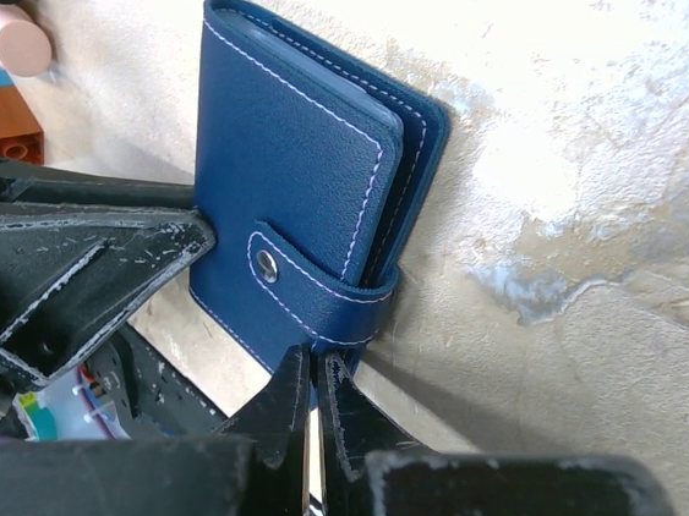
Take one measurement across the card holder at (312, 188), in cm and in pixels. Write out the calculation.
Physical span ≈ 7.6 cm
Opposite edges: (310, 344), (327, 44)
Span in the image = √((327 - 310)² + (344 - 44)²) = 300 px
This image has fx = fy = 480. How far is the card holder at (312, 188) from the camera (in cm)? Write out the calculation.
Distance = focal length × physical span / span in the image = 480 × 7.6 / 300 = 12.2 cm
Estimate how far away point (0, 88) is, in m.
0.29
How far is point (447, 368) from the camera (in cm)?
13.0
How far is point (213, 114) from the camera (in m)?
0.13
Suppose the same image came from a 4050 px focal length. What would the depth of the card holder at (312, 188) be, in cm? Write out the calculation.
Distance = focal length × physical span / span in the image = 4050 × 7.6 / 300 = 102.6 cm
